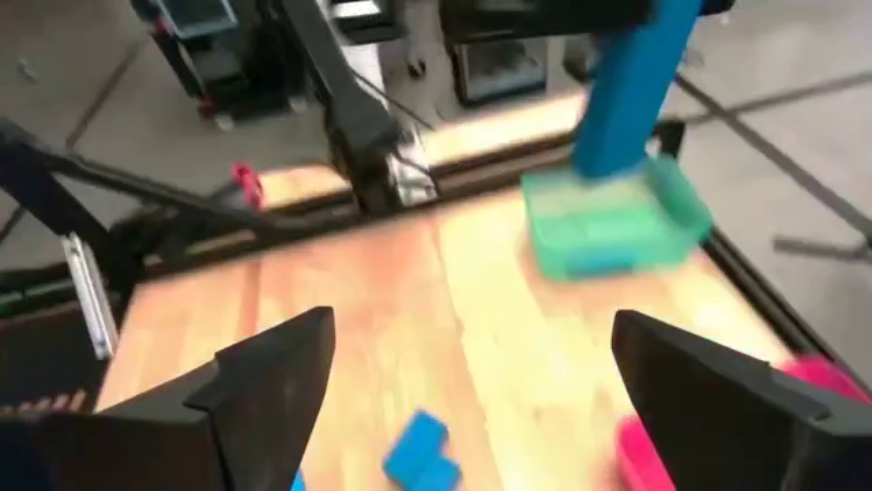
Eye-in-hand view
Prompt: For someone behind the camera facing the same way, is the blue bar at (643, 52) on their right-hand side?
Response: Yes.

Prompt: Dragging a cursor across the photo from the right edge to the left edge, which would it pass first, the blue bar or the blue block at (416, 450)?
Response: The blue bar.

